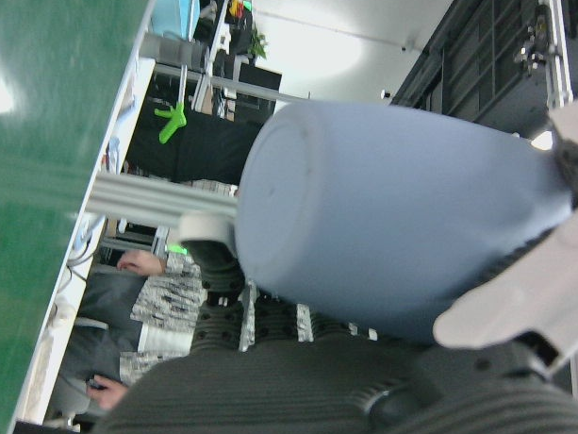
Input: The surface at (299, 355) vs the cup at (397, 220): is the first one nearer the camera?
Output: yep
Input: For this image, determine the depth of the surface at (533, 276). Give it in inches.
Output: approximately 4.0 inches
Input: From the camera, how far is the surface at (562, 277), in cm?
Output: approximately 9.8 centimeters
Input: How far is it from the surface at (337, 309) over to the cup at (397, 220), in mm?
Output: approximately 43 millimeters
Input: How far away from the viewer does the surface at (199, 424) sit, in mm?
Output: approximately 112 millimeters
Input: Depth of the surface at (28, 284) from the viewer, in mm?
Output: approximately 355 millimeters
